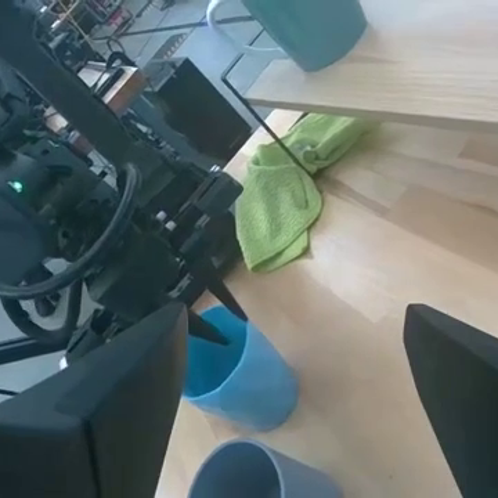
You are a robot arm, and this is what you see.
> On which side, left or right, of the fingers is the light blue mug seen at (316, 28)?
right
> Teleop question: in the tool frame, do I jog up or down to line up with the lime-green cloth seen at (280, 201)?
down
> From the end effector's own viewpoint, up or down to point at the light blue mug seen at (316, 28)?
up
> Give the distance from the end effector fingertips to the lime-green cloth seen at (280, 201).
0.443 metres
